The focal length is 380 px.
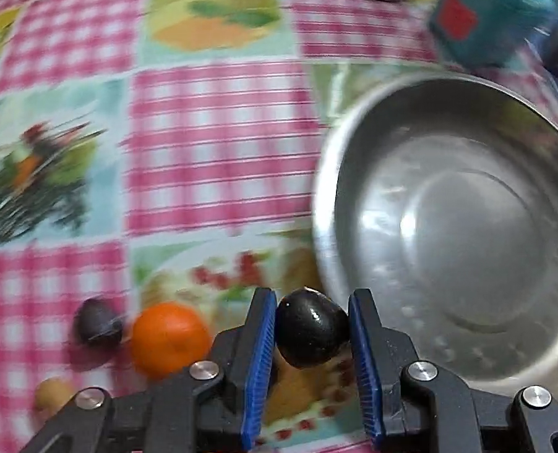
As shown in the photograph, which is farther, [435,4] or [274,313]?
[435,4]

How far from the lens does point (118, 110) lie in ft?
0.741

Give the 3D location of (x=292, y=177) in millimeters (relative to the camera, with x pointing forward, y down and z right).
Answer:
(222, -29, 8)

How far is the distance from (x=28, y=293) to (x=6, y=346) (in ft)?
0.113

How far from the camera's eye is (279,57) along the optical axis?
25.6 centimetres

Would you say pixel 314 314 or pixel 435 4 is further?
pixel 435 4

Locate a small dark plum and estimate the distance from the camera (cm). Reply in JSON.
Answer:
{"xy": [311, 335], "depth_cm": 11.2}

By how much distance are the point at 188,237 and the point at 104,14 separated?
21.0 cm

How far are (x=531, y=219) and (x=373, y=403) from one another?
23.3cm

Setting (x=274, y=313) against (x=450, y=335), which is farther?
(x=450, y=335)

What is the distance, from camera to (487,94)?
0.768ft

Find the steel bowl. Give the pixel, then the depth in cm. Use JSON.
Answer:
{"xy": [456, 110], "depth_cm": 24.1}

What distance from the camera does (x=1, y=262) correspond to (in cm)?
18.2

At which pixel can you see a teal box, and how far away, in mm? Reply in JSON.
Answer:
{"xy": [487, 11], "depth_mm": 226}

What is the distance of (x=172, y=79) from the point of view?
0.239 meters

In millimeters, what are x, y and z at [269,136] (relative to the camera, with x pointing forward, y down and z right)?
(231, -56, -6)

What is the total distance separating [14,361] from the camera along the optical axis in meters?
0.164

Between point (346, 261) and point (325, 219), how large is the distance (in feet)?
0.083

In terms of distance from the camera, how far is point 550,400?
0.058 meters

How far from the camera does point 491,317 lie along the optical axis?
0.666ft
